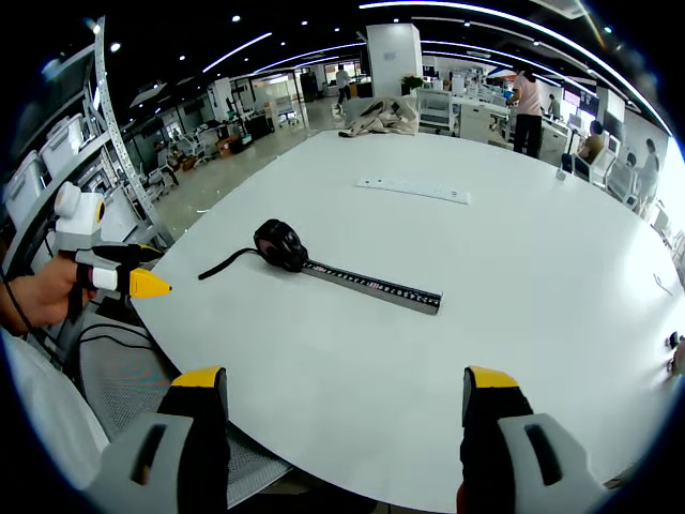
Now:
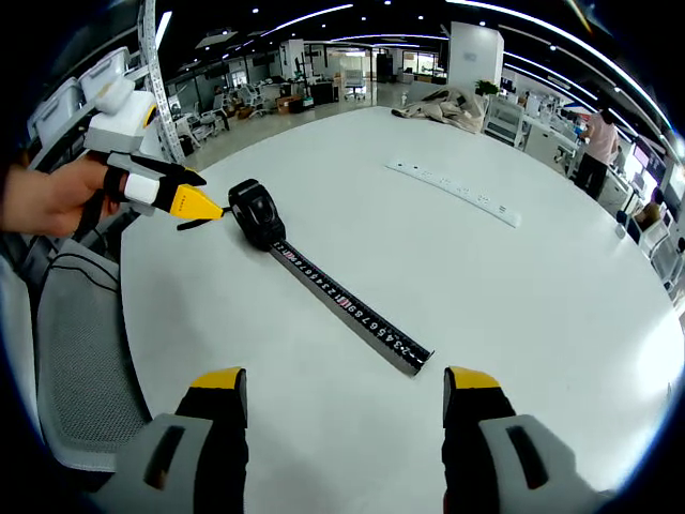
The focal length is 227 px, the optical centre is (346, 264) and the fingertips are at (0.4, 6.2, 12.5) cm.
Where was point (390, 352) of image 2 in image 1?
[415, 304]
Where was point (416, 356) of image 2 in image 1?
[433, 300]
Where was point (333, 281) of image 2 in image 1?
[359, 275]
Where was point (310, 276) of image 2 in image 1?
[343, 277]
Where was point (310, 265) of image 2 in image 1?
[338, 270]
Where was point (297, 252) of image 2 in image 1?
[323, 265]
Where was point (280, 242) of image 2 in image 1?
[307, 262]
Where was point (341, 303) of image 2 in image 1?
[373, 286]
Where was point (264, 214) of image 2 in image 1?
[293, 244]
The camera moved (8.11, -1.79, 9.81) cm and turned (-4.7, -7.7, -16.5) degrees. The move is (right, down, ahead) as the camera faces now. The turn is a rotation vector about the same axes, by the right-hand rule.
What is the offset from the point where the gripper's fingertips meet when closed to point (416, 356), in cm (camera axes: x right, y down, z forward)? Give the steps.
In image 1: (433, 300)
Lens distortion: too large to triangulate
Estimated depth ≈ 18.7 cm
Right of the camera ≈ 6.3 cm
Down from the camera ≈ 8.4 cm
Offset = (right, down, depth) − fingertips = (6.3, 8.4, 18.7) − (0.4, 6.2, 12.5) = (5.9, 2.2, 6.2) cm
Would the fingertips close on that exact spot? no
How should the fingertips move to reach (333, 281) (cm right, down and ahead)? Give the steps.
In image 1: (359, 275)
Lens distortion: small
With the camera's turn undone = (359, 275) rotated by (4.7, 7.7, 16.5) degrees = (389, 264)
Parallax in x = 389 − 333 = 56 px
Pixels from centre = 389 − 346 = 43 px
Depth = (focal length × move right − pixels from centre × move ahead) ÷ parallax = (227 × 8.11 − 43 × 9.81) ÷ 56 = (1840.97 − 421.83) ÷ 56 = 1419.14 ÷ 56 = 25.3 cm
Right of the camera = (x − centre x) × depth ÷ focal length = (333 − 346) × 25.3 ÷ 227 = -1.4 cm
Down from the camera = (y − centre y) × depth ÷ focal length = (281 − 264) × 25.3 ÷ 227 = 1.9 cm
Offset = (right, down, depth) − fingertips = (-1.4, 1.9, 25.3) − (0.4, 6.2, 12.5) = (-1.8, -4.3, 12.8) cm
Would the fingertips close on that exact spot? no
